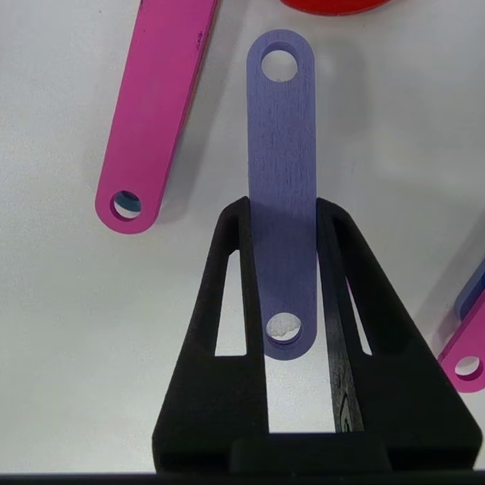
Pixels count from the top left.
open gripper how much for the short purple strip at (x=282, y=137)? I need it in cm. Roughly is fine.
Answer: 2 cm.
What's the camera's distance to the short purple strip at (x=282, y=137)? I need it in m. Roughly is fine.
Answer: 0.12 m.
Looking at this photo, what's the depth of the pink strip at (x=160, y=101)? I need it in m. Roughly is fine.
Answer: 0.13 m.
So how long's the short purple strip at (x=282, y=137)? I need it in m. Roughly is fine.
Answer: 0.09 m.
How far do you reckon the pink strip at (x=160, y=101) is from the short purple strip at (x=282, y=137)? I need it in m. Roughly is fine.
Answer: 0.04 m.
